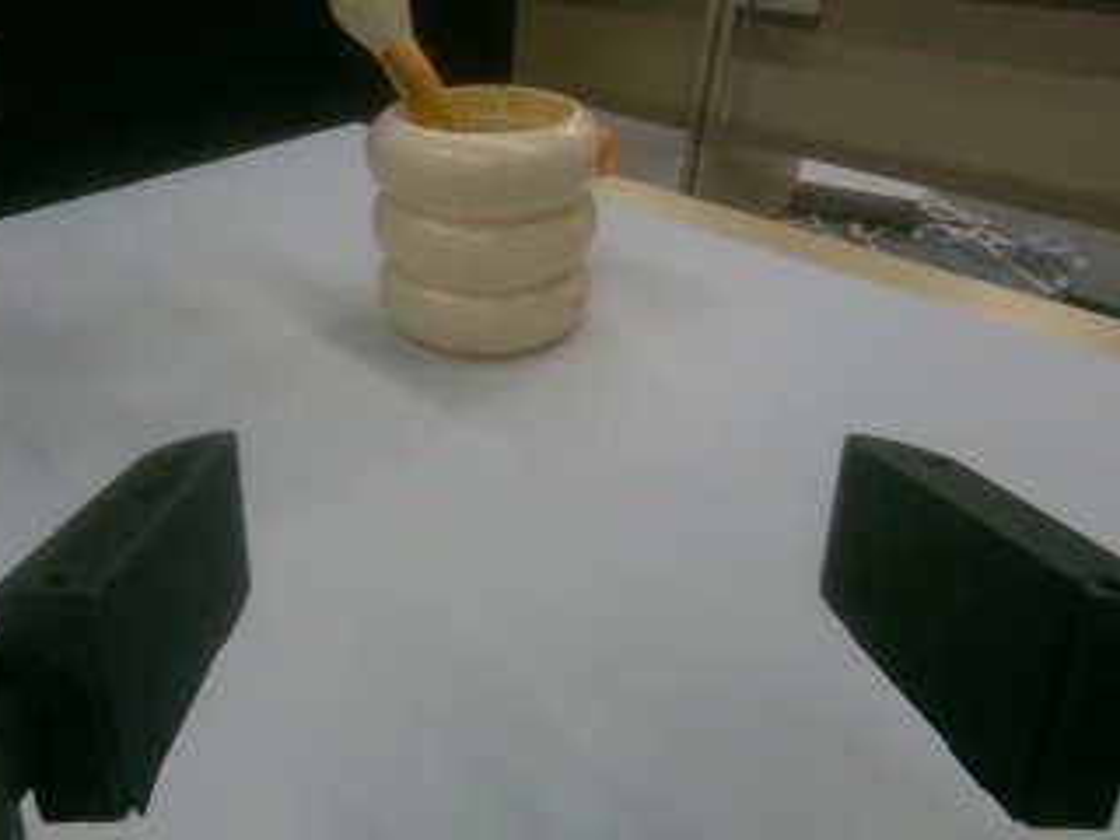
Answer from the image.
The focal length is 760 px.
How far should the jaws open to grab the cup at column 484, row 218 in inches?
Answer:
3.8 in
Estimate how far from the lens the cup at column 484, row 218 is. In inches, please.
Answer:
12.1 in
